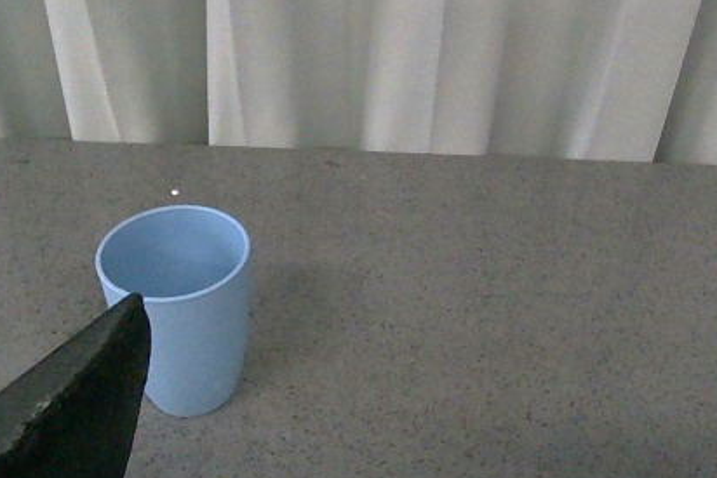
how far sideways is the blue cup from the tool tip 120 millimetres to the left
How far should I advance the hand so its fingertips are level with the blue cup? about 259 millimetres
